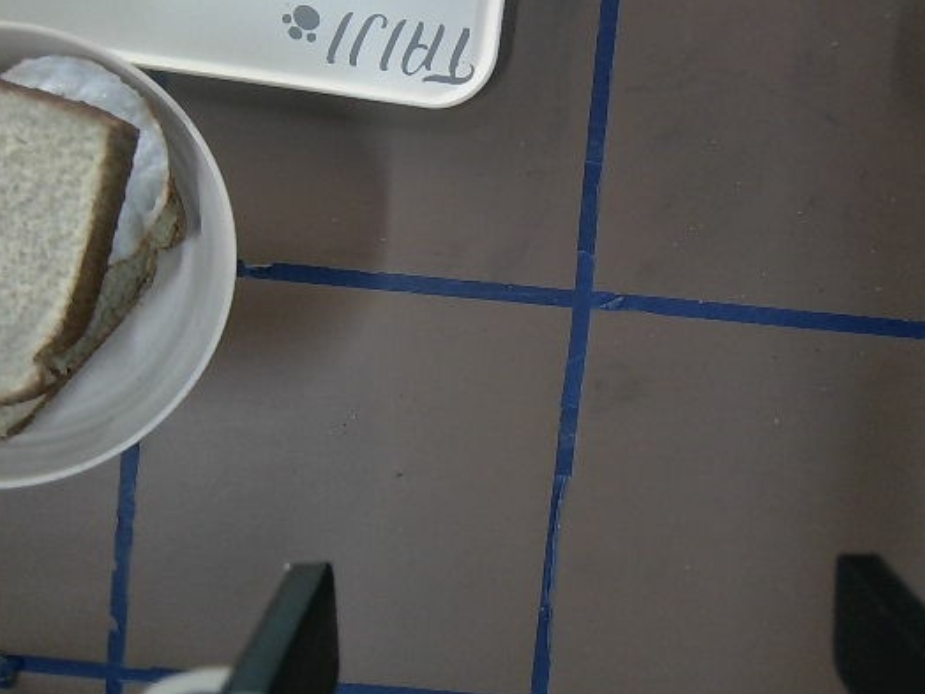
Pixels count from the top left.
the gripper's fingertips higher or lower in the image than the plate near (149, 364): lower
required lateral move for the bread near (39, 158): left
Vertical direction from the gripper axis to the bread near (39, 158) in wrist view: up
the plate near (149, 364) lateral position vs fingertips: left by 19.8 centimetres
